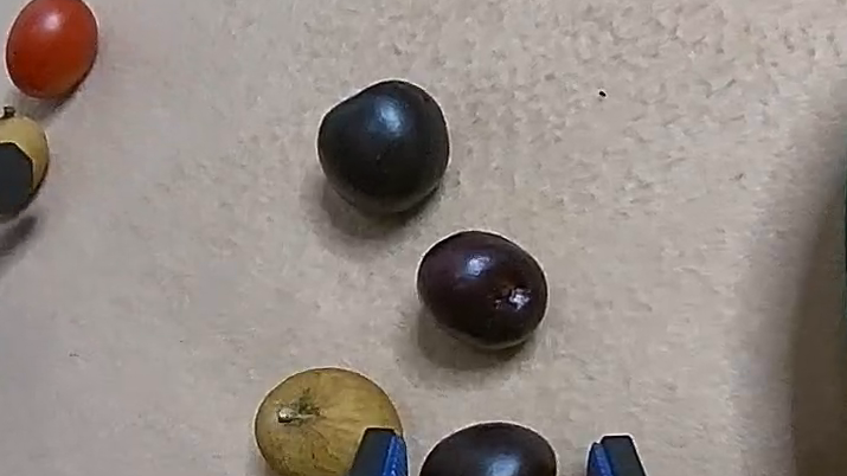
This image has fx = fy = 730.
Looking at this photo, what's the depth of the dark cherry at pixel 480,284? Approximately 12.7 cm
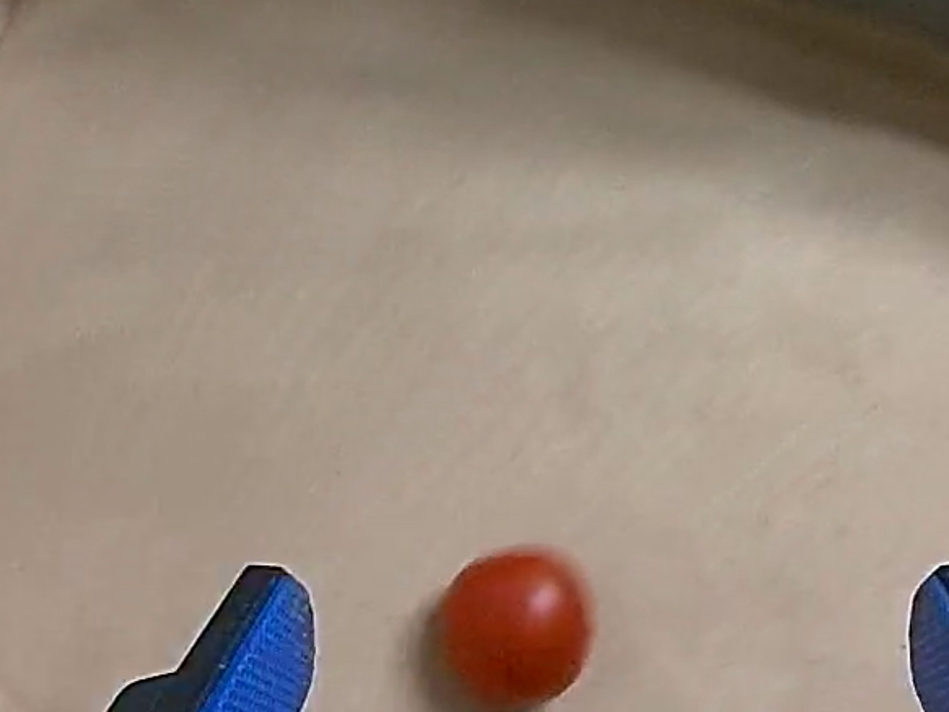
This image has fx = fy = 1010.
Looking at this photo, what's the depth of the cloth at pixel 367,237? Approximately 25.1 cm
